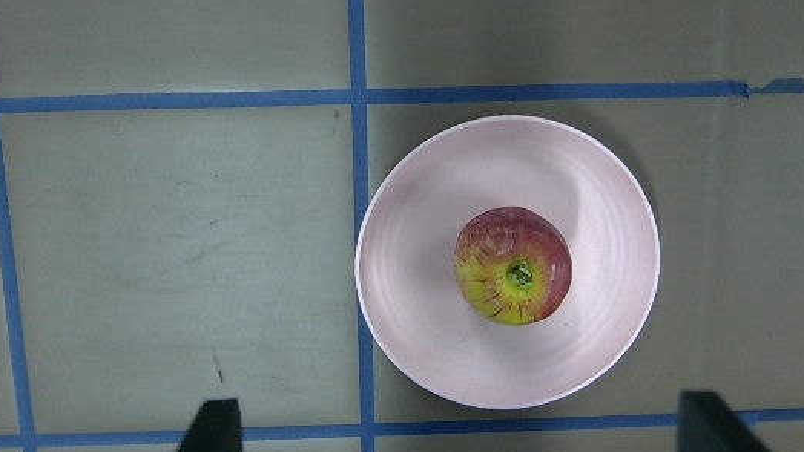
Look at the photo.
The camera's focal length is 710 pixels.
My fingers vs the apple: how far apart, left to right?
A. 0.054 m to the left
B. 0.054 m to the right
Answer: B.
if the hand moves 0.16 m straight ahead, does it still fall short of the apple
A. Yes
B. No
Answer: A.
